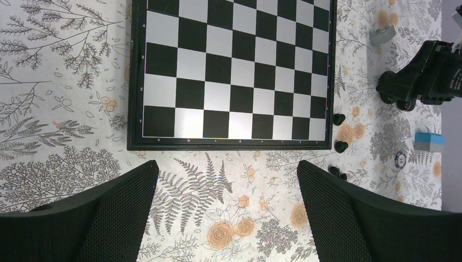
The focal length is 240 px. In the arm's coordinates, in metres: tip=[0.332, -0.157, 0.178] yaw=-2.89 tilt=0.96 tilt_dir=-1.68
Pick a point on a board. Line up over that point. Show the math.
Board: at (231, 60)
Going straight down, the gripper lands at: (174, 149)
Error right in the picture ≈ 0.073 m
Error up in the picture ≈ 0.115 m
Picture right, in the arm's axes = (cos(yaw), sin(yaw)) = (cos(-2.89), sin(-2.89)) = (-0.969, -0.249)
Picture up, in the arm's axes = (-sin(yaw), cos(yaw)) = (0.249, -0.969)
Move = error right × picture right + error up × picture up = 0.073 × (-0.969, -0.249) + 0.115 × (0.249, -0.969) = (-0.042, -0.130) m
Target = tip + move = (0.332, -0.157) + (-0.042, -0.130) = (0.290, -0.287) m
Length of the move = √((-0.042)² + (-0.130)²) = 0.137 m
Already lined up (within 0.02 m)? 0.137 ≥ 0.02, so no
